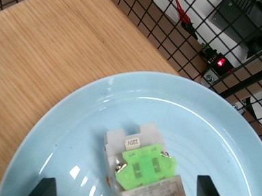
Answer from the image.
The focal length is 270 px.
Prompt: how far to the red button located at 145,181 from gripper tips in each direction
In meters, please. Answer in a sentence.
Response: Shift 0.011 metres to the right, 0.010 metres up and 0.016 metres back.

